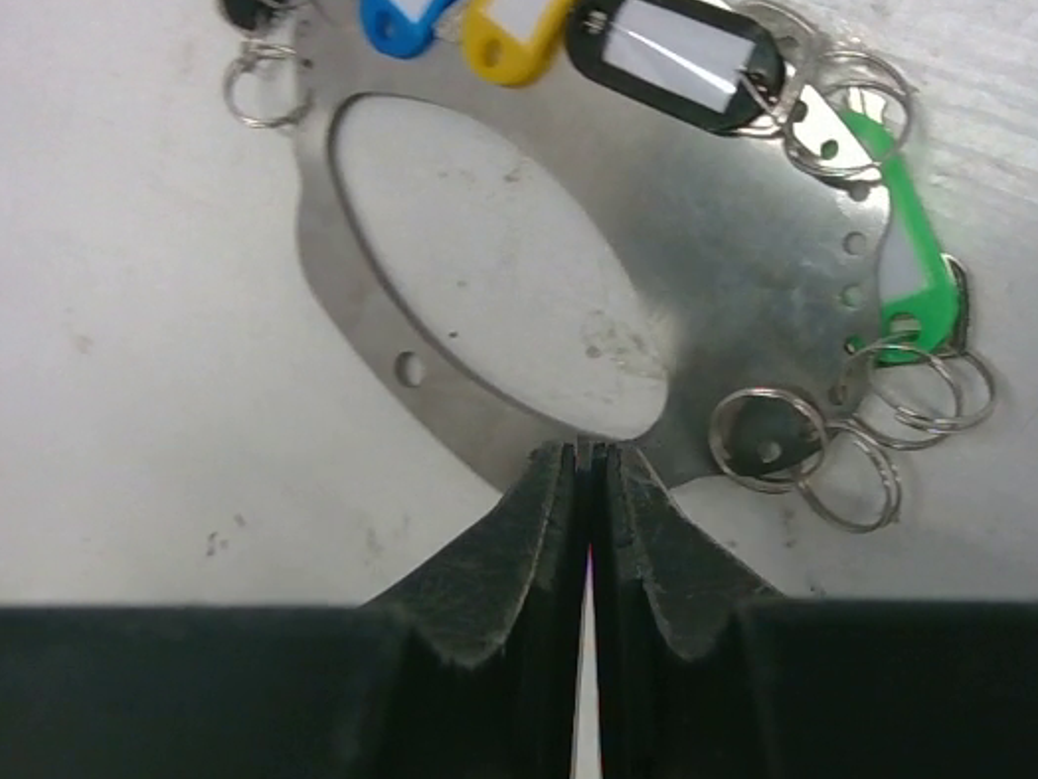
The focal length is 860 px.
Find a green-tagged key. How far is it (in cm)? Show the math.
Pixel: (918, 285)
Edge pixels: (884, 127), (930, 351)
Size in pixels = √((930 − 884)² + (351 − 127)²) = 229 px
Actual size ≈ 4.3 cm
Depth = focal length × actual size / size in pixels = 860 × 4.3 / 229 = 16.1 cm
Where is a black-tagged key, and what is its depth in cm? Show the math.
Pixel: (663, 46)
Edge pixels: (654, 105), (696, 0)
Size in pixels = √((696 − 654)² + (105 − 0)²) = 113 px
Actual size ≈ 2.2 cm
Depth = focal length × actual size / size in pixels = 860 × 2.2 / 113 = 16.7 cm
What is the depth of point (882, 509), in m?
0.17
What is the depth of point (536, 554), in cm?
9.0
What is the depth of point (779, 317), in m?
0.17
